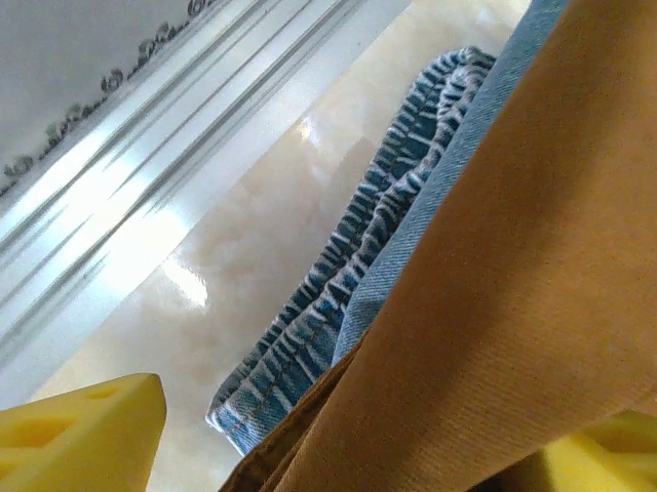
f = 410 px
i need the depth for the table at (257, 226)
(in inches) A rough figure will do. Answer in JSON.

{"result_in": 7}

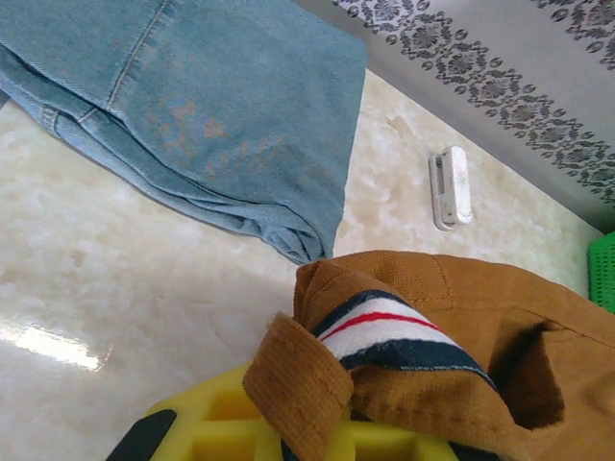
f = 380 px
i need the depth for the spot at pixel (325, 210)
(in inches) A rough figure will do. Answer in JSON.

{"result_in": 14}

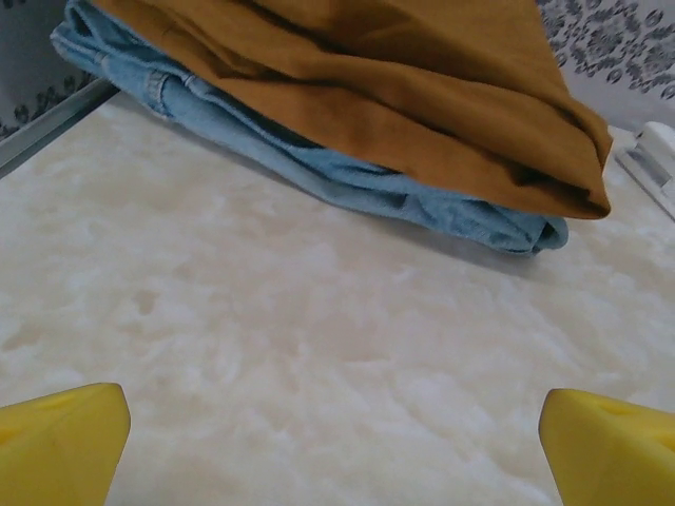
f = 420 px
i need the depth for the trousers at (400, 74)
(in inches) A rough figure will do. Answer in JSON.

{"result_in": 8}

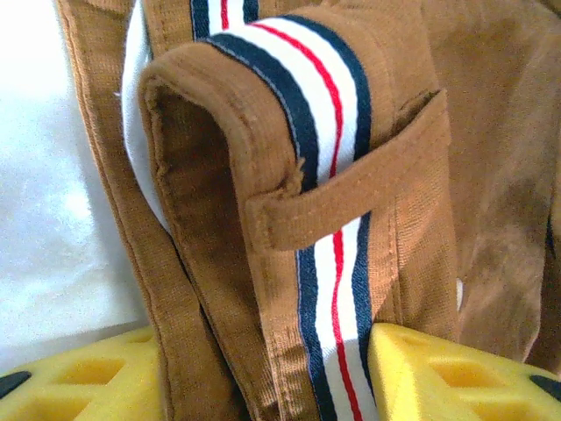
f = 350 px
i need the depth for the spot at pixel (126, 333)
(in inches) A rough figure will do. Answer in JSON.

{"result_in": 3}

